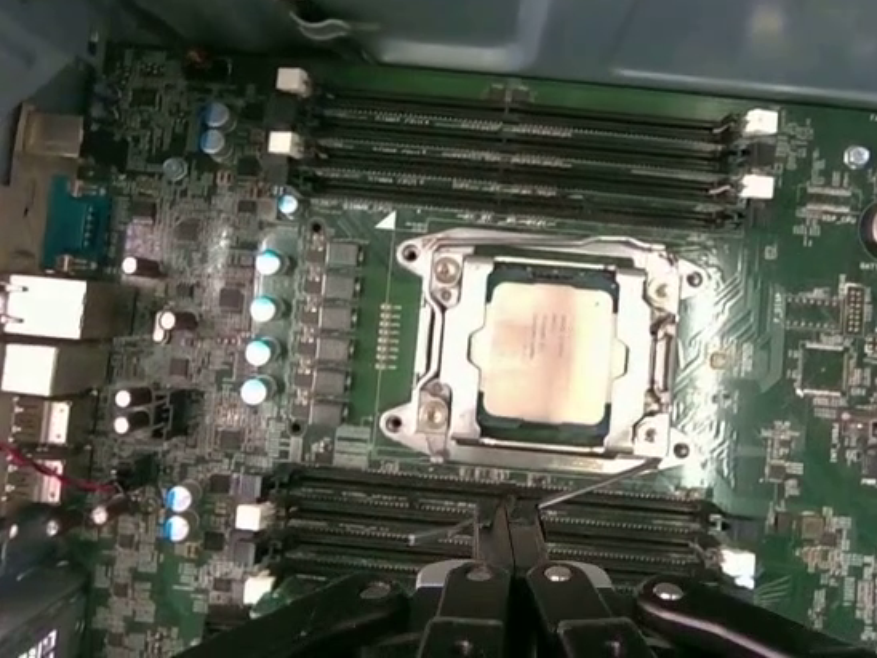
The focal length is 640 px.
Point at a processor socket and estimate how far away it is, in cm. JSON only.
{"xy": [546, 333], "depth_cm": 20.1}
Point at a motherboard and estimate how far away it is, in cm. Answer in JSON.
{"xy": [429, 293], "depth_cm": 20.5}
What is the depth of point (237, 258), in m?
0.21
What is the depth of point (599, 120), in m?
0.21
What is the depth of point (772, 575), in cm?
20.5
